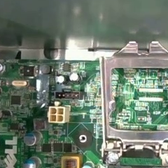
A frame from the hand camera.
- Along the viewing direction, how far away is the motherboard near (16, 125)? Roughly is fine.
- Looks like 0.18 m.
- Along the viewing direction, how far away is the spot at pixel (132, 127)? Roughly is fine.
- Looks like 0.17 m.
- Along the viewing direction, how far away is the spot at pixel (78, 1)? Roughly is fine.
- Looks like 0.10 m.
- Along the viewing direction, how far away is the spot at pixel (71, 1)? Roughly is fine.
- Looks like 0.10 m.
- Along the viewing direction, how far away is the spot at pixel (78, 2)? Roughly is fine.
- Looks like 0.10 m.
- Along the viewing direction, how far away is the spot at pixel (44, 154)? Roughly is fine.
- Looks like 0.18 m.
